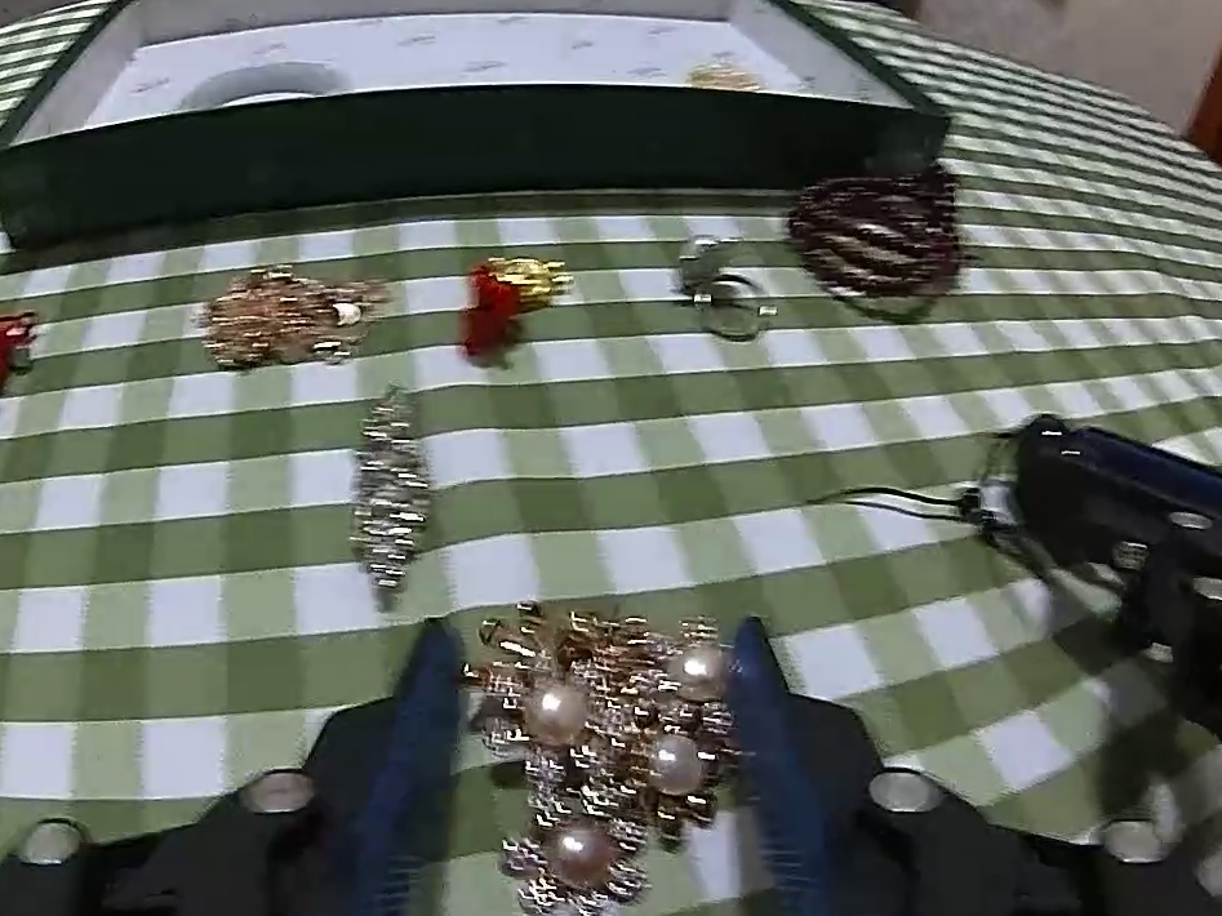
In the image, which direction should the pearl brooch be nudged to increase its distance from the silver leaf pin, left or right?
right
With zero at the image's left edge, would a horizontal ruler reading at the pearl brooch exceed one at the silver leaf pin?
yes
